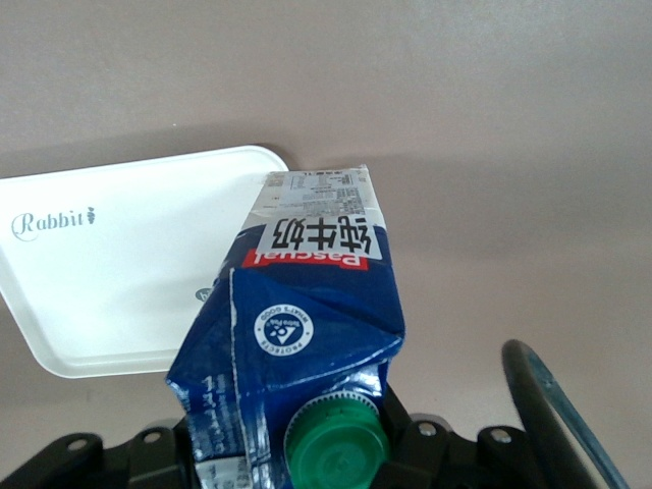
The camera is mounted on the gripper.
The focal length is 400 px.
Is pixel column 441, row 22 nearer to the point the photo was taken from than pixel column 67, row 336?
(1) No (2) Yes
2
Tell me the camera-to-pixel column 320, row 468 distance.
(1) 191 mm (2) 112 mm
2
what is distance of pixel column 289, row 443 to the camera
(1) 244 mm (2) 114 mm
2
